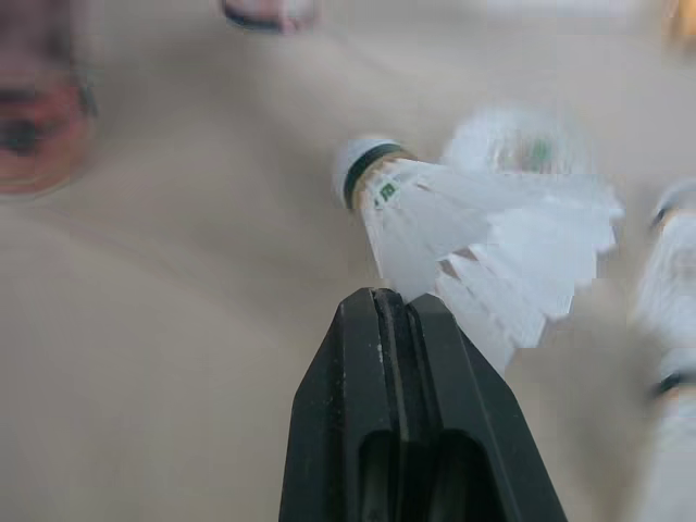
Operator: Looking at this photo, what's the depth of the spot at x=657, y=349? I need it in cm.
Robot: The spot at x=657, y=349 sits about 17.2 cm away.
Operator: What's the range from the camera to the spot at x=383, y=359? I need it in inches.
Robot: Roughly 2.6 in.
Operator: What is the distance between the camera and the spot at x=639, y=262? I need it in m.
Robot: The spot at x=639, y=262 sits about 0.200 m away.
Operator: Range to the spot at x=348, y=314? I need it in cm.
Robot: The camera is 7.6 cm from the spot at x=348, y=314.
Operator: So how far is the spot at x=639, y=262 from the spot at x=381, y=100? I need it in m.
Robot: Straight line: 0.161 m.
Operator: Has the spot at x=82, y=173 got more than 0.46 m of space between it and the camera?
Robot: No.
